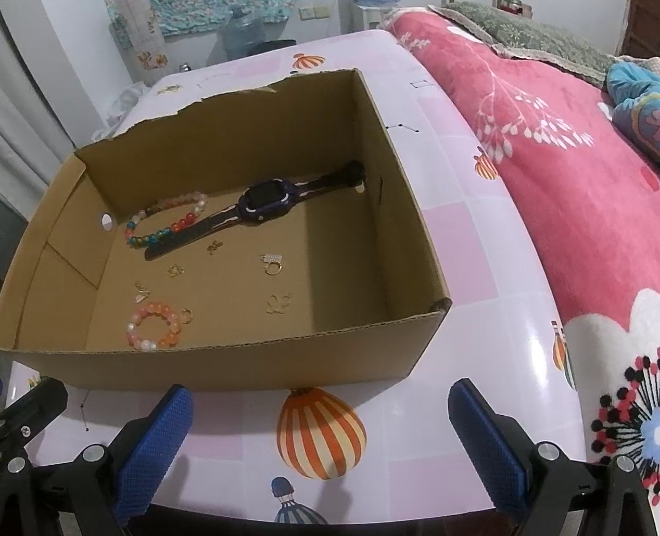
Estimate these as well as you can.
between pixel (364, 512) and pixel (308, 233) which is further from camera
pixel (308, 233)

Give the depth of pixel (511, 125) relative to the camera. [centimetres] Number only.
30.6

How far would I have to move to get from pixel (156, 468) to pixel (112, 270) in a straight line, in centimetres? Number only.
28.5

